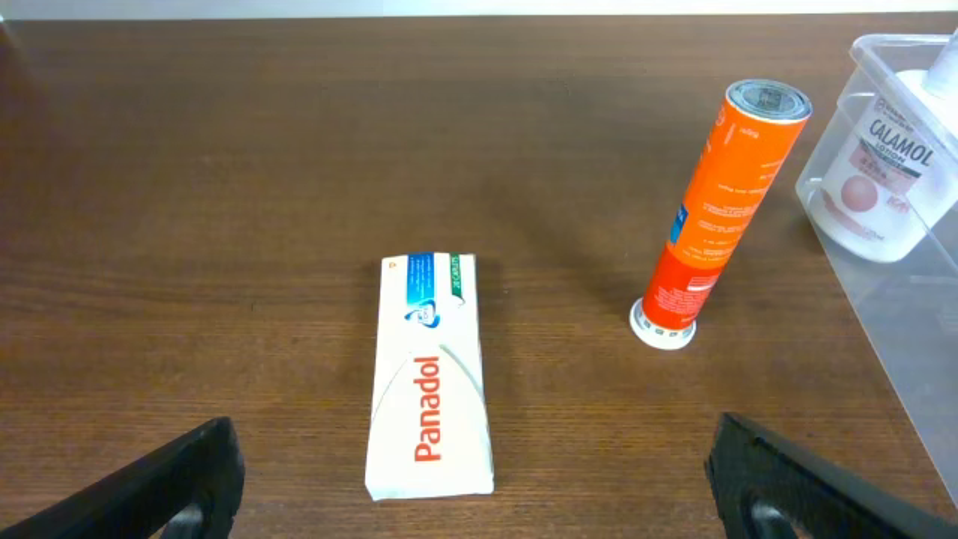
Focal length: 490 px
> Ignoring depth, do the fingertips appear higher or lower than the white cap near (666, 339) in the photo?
In the photo, the fingertips appear lower than the white cap near (666, 339).
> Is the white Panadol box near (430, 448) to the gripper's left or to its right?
Left, as far as I can tell.
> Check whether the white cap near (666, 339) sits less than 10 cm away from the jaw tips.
nope
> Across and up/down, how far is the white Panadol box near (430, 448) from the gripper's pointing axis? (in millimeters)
You'd move 20 mm left and 80 mm down.
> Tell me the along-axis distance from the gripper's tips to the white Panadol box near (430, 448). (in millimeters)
Approx. 75 mm.
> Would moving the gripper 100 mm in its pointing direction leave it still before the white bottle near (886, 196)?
yep
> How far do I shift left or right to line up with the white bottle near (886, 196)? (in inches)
About 8.8 in right.
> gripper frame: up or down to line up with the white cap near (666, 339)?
It's down in the gripper's frame.
